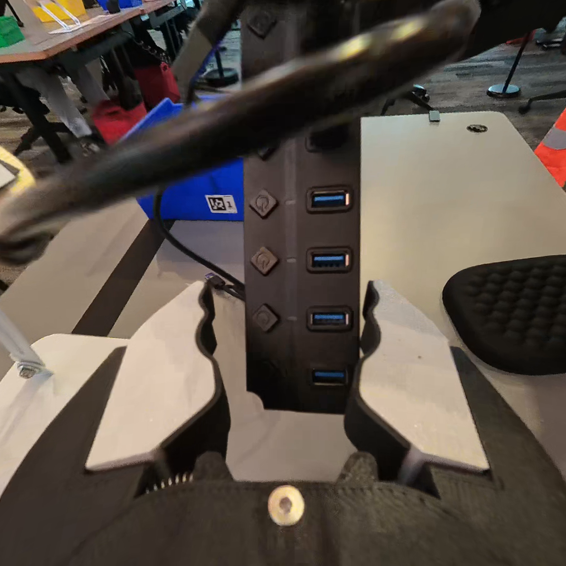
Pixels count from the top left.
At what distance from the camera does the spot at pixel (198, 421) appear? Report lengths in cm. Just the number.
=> 6.5
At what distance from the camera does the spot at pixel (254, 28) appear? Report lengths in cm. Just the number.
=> 11.3
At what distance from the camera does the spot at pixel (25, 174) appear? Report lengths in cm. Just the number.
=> 23.0
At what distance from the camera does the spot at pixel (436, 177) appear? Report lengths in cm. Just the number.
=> 47.0
